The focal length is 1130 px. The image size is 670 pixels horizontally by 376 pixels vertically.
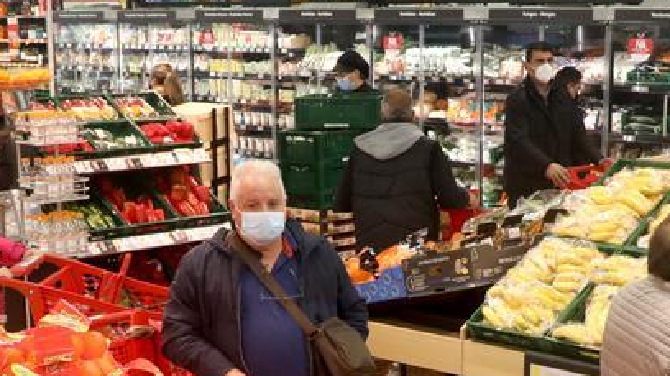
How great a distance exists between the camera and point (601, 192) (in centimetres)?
535

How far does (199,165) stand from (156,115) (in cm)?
73

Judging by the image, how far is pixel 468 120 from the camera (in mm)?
11018

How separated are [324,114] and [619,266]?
15.3 ft

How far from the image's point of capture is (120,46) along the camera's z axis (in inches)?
605

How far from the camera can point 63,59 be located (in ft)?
54.9

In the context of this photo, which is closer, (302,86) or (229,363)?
(229,363)

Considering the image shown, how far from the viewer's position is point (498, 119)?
10.8 meters

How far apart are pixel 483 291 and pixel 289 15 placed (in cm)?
747

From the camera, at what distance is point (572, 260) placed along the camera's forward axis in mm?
4914

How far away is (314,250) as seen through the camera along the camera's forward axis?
3.68 meters

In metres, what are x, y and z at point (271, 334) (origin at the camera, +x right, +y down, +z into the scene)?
(-0.20, 0.46, 3.58)

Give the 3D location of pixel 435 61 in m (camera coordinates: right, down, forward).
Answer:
(1.01, -1.26, 11.27)

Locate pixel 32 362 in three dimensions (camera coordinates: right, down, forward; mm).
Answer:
(-750, 434, 2867)

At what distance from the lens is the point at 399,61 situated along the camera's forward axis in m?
11.6

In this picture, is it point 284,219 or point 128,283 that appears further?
point 128,283

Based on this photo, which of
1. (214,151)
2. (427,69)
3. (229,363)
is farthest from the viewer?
(427,69)

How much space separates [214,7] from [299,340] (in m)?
10.7

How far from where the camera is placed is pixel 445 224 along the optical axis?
7.34 meters

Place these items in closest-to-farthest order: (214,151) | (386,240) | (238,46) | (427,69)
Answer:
(386,240)
(214,151)
(427,69)
(238,46)

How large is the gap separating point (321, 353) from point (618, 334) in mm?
954

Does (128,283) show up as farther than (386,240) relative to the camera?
No

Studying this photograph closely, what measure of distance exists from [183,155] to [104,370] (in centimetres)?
448
